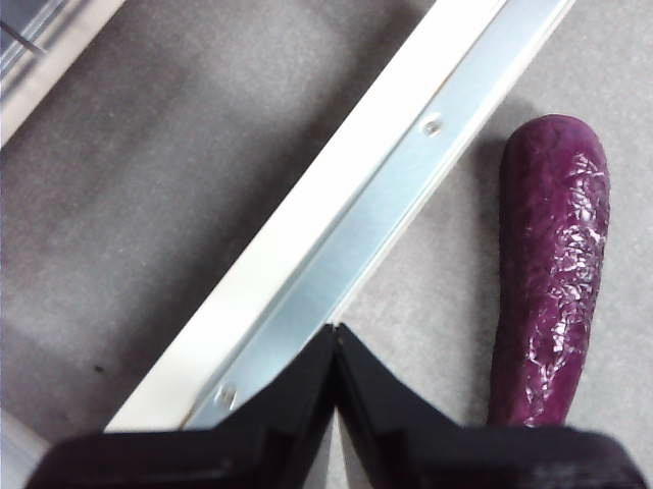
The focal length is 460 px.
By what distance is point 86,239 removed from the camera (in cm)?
20.5

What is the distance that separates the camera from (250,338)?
168 mm

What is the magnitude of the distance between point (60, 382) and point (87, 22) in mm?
149

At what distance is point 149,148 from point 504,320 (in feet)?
0.573

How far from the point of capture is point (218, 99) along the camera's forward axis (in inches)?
8.30

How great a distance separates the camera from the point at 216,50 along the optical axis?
0.211m

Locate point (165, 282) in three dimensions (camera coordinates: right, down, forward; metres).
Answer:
(-0.075, 0.017, 0.207)

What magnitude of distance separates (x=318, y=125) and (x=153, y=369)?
0.125m

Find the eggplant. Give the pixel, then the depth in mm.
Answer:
(551, 265), 190 mm

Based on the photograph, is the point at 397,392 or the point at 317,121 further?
the point at 317,121

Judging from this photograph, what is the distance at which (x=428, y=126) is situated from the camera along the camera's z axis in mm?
176

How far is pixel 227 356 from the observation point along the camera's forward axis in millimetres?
167

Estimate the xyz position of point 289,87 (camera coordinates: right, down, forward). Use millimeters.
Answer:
(-21, -73, 214)

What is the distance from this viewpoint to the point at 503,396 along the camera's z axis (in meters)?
0.199

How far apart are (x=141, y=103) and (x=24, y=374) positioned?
0.130m

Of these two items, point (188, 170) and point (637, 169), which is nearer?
point (188, 170)

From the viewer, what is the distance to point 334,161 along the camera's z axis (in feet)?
0.571

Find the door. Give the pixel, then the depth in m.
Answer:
(337, 233), 0.172 m

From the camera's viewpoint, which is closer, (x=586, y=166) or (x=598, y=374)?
(x=586, y=166)
